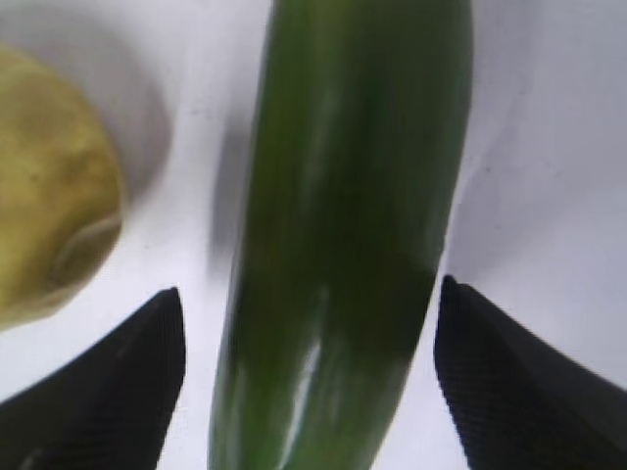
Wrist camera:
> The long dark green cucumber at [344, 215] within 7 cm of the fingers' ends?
yes
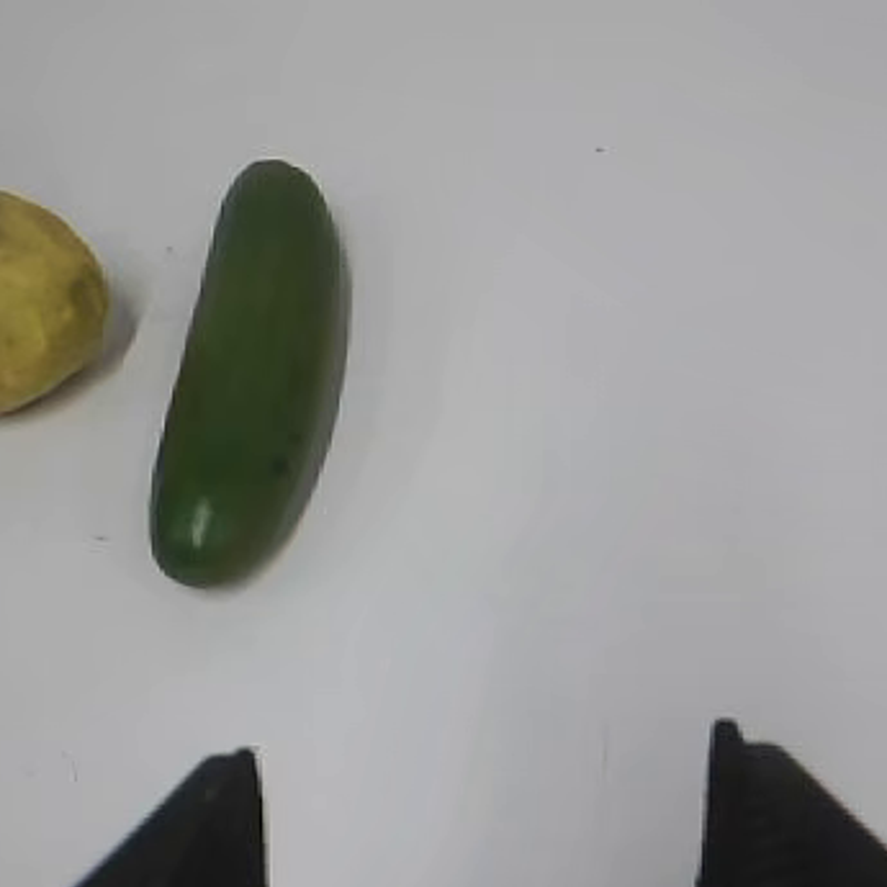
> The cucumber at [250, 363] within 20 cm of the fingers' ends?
no
